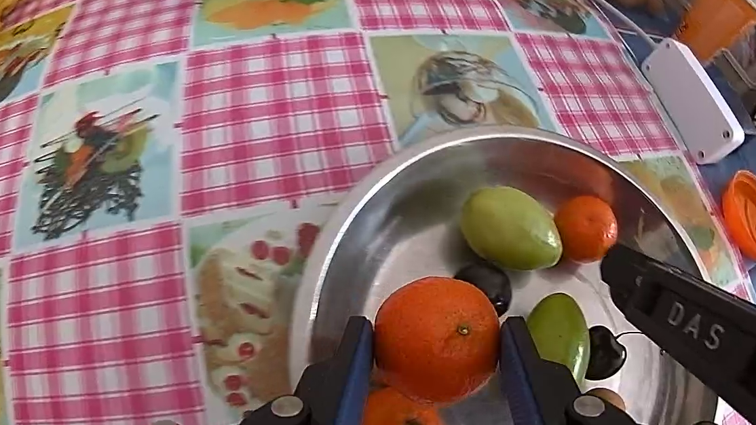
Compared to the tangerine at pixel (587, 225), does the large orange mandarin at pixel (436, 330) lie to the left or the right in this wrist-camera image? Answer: left
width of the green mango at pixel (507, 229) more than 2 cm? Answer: yes
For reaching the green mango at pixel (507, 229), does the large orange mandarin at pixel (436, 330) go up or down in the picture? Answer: up
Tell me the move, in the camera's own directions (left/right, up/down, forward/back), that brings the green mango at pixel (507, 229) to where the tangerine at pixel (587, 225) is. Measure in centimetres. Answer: 4.6 cm to the right / 0.1 cm up / 1.5 cm forward
